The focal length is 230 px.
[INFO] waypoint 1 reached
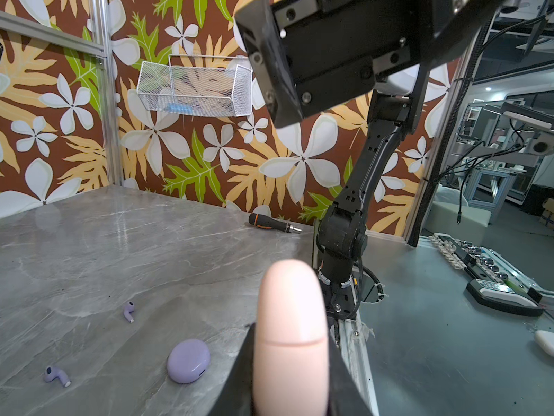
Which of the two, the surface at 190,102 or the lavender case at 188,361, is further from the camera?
surface at 190,102
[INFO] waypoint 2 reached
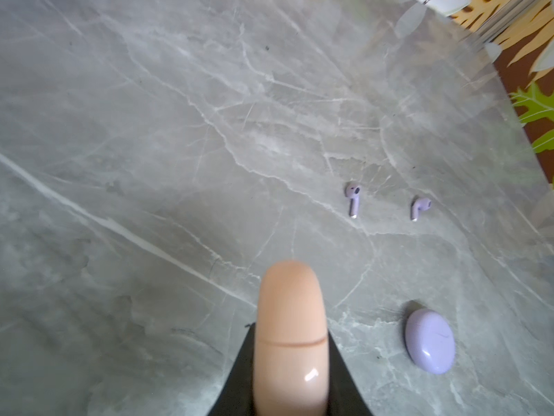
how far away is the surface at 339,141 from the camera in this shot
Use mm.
258
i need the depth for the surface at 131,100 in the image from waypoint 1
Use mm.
787
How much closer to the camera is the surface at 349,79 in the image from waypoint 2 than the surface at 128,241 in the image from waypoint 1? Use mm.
239
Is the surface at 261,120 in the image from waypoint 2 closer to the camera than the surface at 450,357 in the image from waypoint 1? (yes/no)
yes
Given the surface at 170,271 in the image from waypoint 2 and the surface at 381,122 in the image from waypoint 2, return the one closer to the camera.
surface at 170,271 in the image from waypoint 2
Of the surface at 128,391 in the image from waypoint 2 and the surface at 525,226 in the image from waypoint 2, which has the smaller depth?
surface at 128,391 in the image from waypoint 2
